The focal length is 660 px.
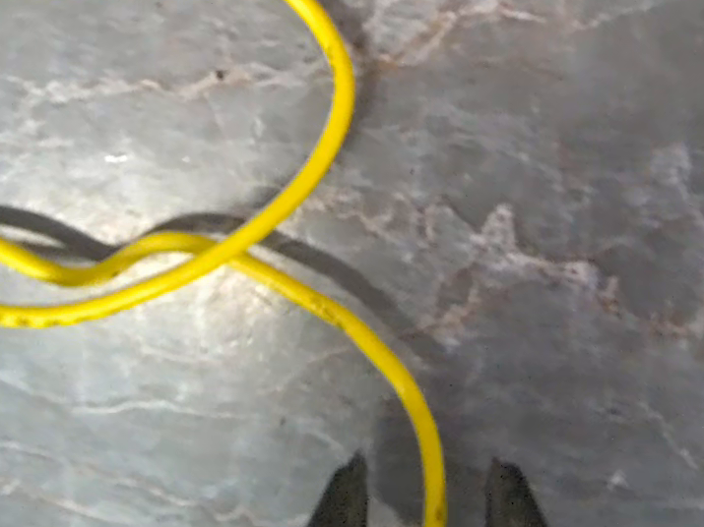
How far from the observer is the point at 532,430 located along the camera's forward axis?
10.4 cm

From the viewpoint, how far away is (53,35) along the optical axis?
0.093 meters

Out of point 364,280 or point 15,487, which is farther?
point 15,487

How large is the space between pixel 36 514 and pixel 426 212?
7.9 cm

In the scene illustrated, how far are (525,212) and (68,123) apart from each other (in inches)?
2.60

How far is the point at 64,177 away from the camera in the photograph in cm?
10.0

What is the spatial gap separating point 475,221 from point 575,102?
0.021 m

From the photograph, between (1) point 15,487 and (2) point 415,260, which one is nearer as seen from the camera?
(2) point 415,260

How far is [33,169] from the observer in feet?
0.330

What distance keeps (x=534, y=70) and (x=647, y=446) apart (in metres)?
0.056

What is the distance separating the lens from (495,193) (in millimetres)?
92

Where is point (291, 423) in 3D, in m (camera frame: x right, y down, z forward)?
(-0.008, 0.022, 0.109)

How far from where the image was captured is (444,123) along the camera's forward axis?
8.9cm

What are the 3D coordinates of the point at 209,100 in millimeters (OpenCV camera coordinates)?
(-20, -22, 93)

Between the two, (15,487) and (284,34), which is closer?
(284,34)

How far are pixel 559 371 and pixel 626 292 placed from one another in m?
0.015

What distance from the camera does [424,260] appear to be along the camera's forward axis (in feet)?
0.317

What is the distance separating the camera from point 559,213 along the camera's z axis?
91mm

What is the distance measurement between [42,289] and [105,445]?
0.026 metres

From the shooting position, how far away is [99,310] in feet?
0.318

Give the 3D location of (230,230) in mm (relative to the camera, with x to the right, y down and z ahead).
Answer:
(-17, -5, 99)
